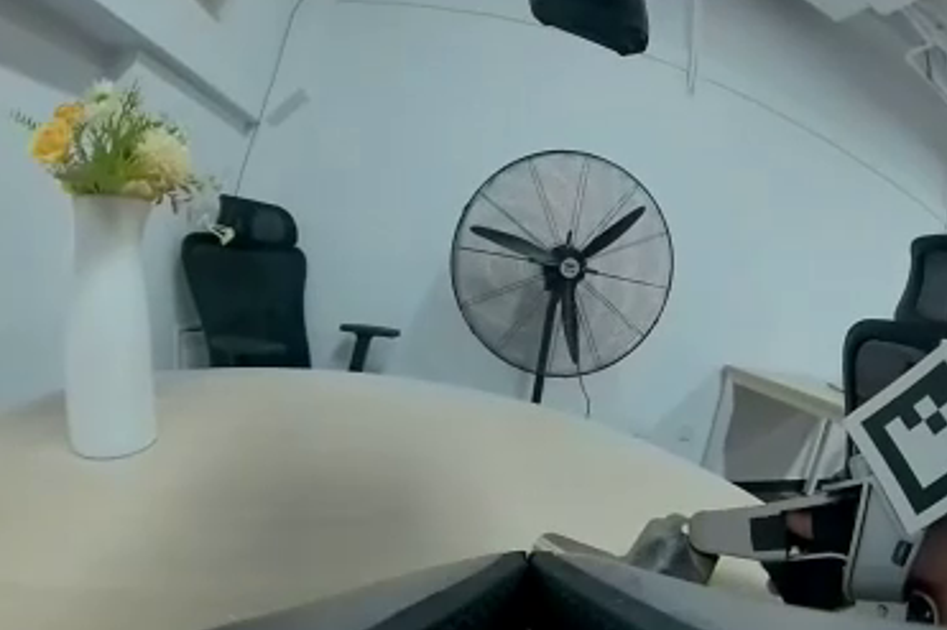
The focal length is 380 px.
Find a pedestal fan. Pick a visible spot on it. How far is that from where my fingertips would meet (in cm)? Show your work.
Where the fingertips would meet: pixel (546, 542), depth ≈ 11.0 cm
Pedestal fan: pixel (560, 251), depth ≈ 132.2 cm
Ahead = object depth - fingertip depth = 132.2 - 11.0 = 121.2 cm
Right of the fingertips ≈ 13.4 cm
Down from the fingertips ≈ -46.2 cm
Distance = √(ahead² + right² + down²) = √(121.2² + 13.4² + (-46.2)²) = 130.4 cm
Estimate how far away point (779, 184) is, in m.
1.743
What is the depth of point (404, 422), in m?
0.515
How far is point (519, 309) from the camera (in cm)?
138.7
